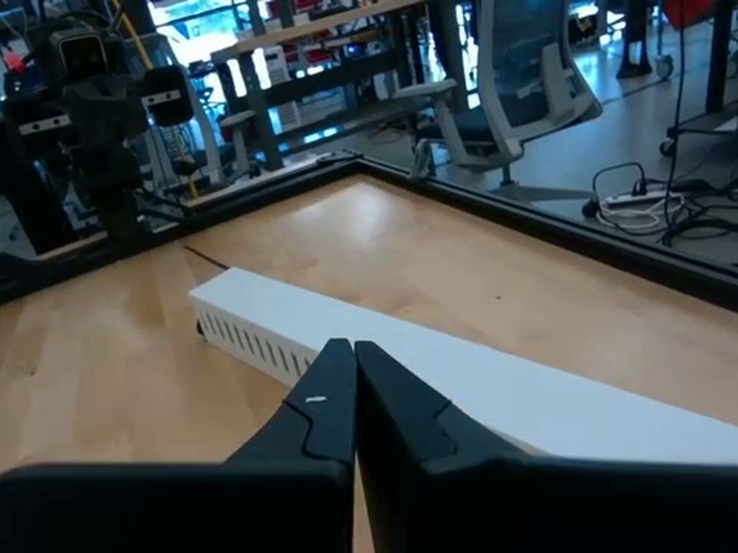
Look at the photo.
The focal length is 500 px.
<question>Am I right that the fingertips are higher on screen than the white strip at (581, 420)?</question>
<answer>Yes.</answer>
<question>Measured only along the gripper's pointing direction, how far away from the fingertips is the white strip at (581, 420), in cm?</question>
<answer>Approx. 7.8 centimeters.</answer>
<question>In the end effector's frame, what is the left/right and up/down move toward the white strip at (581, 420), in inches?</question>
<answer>Right: 4.3 inches, then down: 2.9 inches.</answer>
